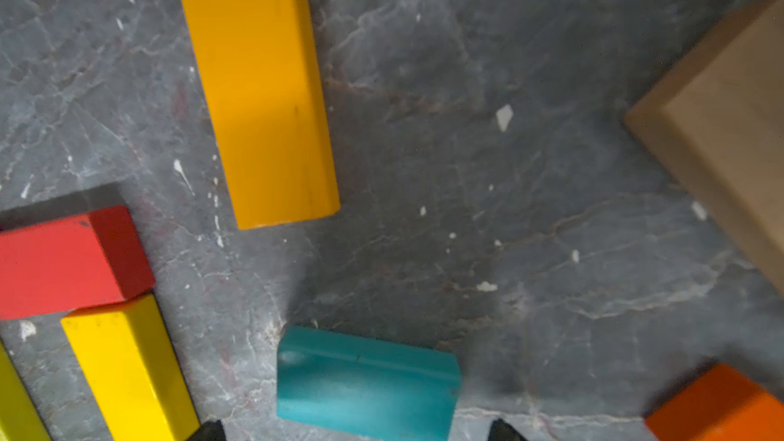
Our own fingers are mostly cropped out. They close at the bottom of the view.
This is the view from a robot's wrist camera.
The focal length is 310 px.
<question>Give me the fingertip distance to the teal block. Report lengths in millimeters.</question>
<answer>13 millimeters</answer>
